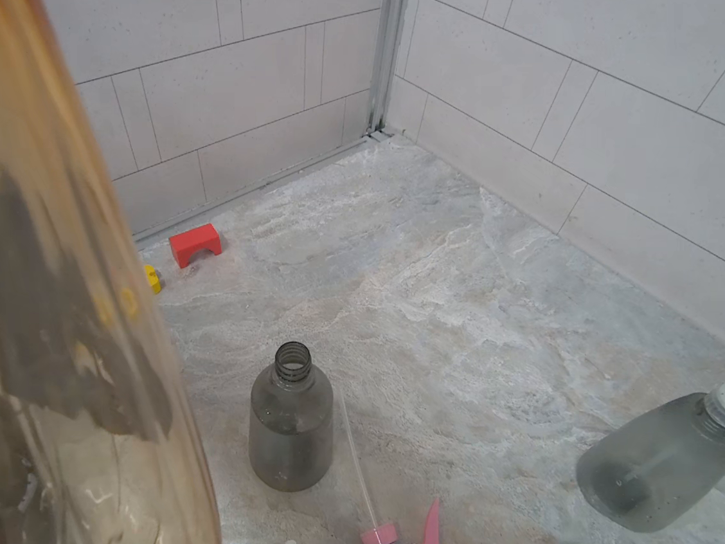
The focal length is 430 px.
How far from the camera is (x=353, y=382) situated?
19.04 inches

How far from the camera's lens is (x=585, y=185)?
0.67 metres

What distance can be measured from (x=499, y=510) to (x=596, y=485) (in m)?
0.10

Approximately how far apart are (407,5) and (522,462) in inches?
26.62

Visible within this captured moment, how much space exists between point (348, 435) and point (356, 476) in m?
0.04

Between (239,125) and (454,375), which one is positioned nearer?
(454,375)

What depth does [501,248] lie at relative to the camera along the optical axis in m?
0.68

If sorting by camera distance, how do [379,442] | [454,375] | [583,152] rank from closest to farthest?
[379,442] → [454,375] → [583,152]

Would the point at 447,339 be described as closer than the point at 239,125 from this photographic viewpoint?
Yes

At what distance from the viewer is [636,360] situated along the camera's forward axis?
566 mm

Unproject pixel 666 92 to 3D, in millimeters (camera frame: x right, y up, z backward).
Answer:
(349, 187, -574)

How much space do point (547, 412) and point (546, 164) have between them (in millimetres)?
366

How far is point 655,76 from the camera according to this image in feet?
1.90

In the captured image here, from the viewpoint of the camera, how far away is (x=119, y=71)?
1.768 ft

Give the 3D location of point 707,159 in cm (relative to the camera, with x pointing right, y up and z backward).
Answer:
(39.2, 11.4, -56.2)

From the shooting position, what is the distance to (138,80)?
56.0cm

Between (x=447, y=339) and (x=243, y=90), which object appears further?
(x=243, y=90)

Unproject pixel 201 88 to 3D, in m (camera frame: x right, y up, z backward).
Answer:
(-0.231, 0.236, -0.625)

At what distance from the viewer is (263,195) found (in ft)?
2.26

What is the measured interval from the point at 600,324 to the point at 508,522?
30.2 centimetres

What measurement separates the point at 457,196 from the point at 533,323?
0.831ft

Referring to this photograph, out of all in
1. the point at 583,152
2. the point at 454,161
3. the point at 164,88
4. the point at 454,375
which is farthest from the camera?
the point at 454,161

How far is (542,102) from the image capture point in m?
0.68
